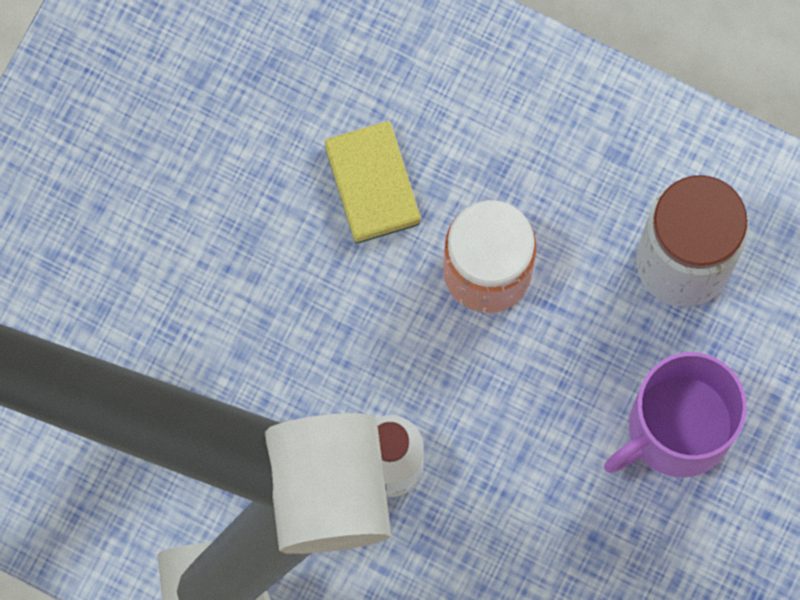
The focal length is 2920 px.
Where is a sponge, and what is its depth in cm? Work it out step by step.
Position in the image: (372, 182)
Edge pixels: (356, 130), (388, 234)
Apparent span = sqrt((388 - 356)^2 + (234 - 130)^2) = 109 px
True span: about 9.1 cm
Distance from the camera = focal length * true span / apparent span = 2920 * 9.1 / 109 = 243.8 cm
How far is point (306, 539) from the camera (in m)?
1.679
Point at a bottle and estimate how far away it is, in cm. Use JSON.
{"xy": [400, 454], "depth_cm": 225.3}
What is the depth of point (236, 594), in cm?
199.3
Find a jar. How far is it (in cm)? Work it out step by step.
Position in the image: (489, 256)
Edge pixels: (444, 254), (534, 259)
Apparent span = sqrt((534 - 444)^2 + (259 - 254)^2) = 90 px
True span: about 7.2 cm
Distance from the camera = focal length * true span / apparent span = 2920 * 7.2 / 90 = 233.6 cm
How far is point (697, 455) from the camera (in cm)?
228.0
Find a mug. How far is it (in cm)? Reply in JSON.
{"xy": [684, 416], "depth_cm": 237.9}
